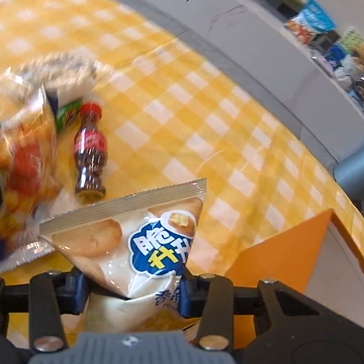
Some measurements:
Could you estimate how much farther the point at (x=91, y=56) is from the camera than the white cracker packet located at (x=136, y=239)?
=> 21.0 cm
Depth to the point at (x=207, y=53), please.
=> 132.0 cm
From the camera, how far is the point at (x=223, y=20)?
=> 124.8 cm
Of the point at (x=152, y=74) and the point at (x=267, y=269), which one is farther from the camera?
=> the point at (x=152, y=74)
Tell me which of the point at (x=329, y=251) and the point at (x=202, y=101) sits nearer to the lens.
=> the point at (x=329, y=251)
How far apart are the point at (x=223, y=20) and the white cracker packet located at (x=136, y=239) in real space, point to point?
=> 142.6 cm
